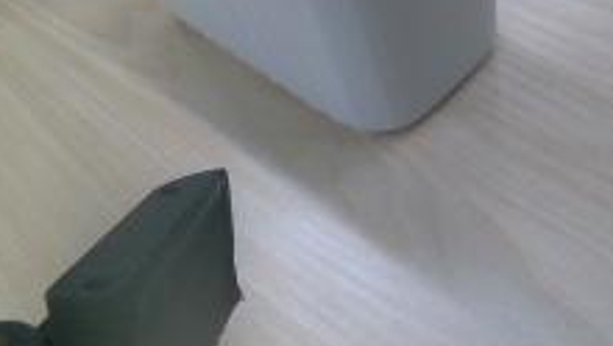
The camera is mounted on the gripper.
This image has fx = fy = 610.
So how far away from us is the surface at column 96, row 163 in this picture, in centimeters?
23.6
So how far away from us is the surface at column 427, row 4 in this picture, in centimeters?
16.6
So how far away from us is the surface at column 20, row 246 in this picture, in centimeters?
22.1
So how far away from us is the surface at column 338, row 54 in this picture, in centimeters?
17.2
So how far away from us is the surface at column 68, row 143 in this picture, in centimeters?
24.7
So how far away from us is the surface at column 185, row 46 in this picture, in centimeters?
26.5
